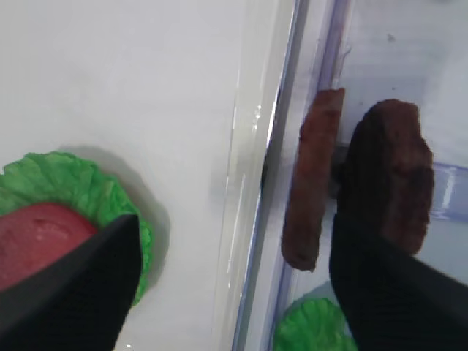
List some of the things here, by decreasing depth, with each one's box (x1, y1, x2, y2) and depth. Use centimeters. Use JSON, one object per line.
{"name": "green lettuce leaf", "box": [273, 298, 358, 351], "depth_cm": 22.7}
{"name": "green lettuce leaf", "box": [0, 152, 153, 305], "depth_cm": 21.9}
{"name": "red tomato", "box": [0, 203, 97, 290], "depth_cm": 21.7}
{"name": "clear plastic container", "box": [237, 0, 468, 350], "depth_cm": 21.2}
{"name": "dark brown meat piece", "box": [282, 89, 344, 271], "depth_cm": 14.2}
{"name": "dark brown meat piece", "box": [338, 99, 434, 254], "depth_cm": 13.8}

